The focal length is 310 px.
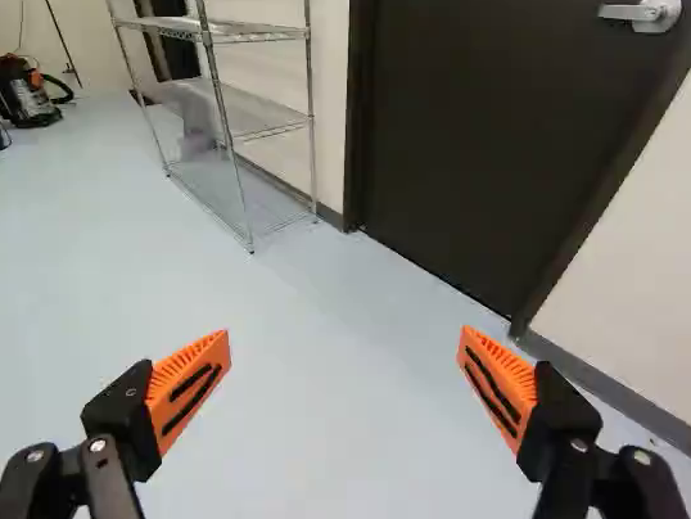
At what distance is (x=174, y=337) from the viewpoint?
110.4cm

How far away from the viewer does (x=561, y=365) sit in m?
1.07

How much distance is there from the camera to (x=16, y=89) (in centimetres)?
253.2

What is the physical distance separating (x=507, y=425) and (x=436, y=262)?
131.1 centimetres

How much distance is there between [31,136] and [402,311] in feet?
11.50

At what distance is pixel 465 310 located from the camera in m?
1.29

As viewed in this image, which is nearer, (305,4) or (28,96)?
(305,4)

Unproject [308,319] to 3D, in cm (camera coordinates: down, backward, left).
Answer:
(23.5, -119.7, 14.7)

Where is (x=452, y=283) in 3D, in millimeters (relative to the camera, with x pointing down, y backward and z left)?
(107, -1379, -474)

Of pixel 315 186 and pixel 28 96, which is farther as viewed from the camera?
pixel 28 96

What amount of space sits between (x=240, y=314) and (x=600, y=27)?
4.418ft

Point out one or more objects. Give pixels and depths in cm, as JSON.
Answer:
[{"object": "handle", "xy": [644, 10], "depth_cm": 62.9}]

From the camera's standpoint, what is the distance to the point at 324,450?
84.9 cm

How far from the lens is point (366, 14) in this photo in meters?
1.04

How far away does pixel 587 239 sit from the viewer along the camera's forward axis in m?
0.88

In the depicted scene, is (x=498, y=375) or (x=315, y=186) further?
(x=315, y=186)

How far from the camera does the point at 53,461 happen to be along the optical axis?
0.10 metres

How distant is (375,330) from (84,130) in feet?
10.71
